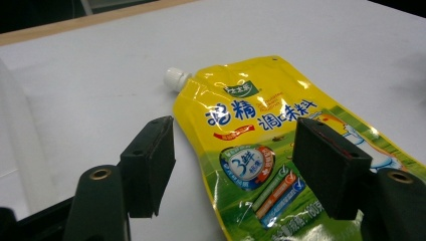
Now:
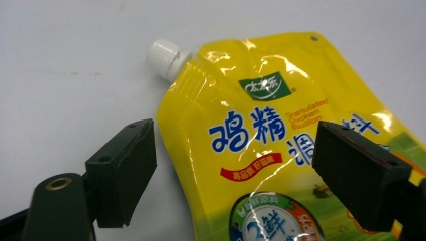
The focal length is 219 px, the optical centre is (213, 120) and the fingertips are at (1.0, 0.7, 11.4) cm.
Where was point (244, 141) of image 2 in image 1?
[228, 119]
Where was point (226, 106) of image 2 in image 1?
[215, 101]
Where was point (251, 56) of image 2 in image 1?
[231, 73]
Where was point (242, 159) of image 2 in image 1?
[227, 129]
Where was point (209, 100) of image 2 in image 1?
[204, 98]
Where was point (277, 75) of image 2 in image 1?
[249, 82]
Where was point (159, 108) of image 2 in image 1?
[173, 106]
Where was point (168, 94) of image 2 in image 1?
[178, 97]
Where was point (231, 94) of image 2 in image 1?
[218, 95]
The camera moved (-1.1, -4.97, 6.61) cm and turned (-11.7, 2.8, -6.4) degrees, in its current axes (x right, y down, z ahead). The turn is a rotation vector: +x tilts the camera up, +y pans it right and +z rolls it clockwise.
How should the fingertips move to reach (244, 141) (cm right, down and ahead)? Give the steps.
Match in image 1: (228, 119)
Lens distortion: small
Without the rotation = (228, 119) rotated by (11.7, -2.8, 6.4) degrees = (220, 75)
Disparity in y = 75 - 141 = -66 px
Pixels from centre = 75 - 120 = -45 px
Depth = (focal length * move down - pixels from centre * move ahead) / disparity = (219 * (-4.97) - (-45) * 6.61) / (-66) = (-1088.43 - (-297.45)) / (-66) = -790.98 / (-66) = 12.0 cm
Right of the camera = (x - centre x) * depth / focal length = (244 - 213) * 12.0 / 219 = 1.7 cm
Down from the camera = (y - centre y) * depth / focal length = (141 - 120) * 12.0 / 219 = 1.2 cm
Offset = (right, down, depth) - fingertips = (1.7, 1.2, 12.0) - (1.0, 0.7, 11.4) = (0.7, 0.5, 0.6) cm
Would closing now pinch that exact spot? maybe
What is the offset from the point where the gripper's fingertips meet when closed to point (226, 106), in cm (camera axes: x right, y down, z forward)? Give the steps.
Match in image 1: (215, 101)
Lens distortion: small
Without the rotation = (215, 101) rotated by (11.7, -2.8, 6.4) degrees = (209, 54)
Disparity in y = 54 - 106 = -52 px
Pixels from centre = 54 - 120 = -66 px
Depth = (focal length * move down - pixels from centre * move ahead) / disparity = (219 * (-4.97) - (-66) * 6.61) / (-52) = (-1088.43 - (-436.26)) / (-52) = -652.17 / (-52) = 12.5 cm
Right of the camera = (x - centre x) * depth / focal length = (226 - 213) * 12.5 / 219 = 0.7 cm
Down from the camera = (y - centre y) * depth / focal length = (106 - 120) * 12.5 / 219 = -0.8 cm
Offset = (right, down, depth) - fingertips = (0.7, -0.8, 12.5) - (1.0, 0.7, 11.4) = (-0.3, -1.5, 1.1) cm
Would closing now pinch that exact spot? no
